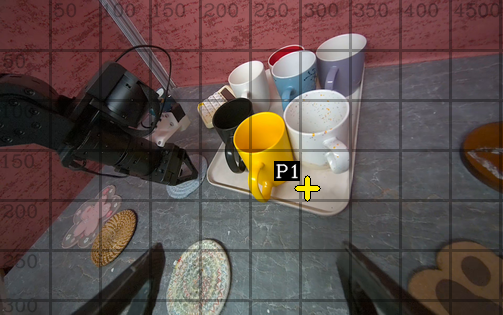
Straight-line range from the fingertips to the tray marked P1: 22 centimeters.
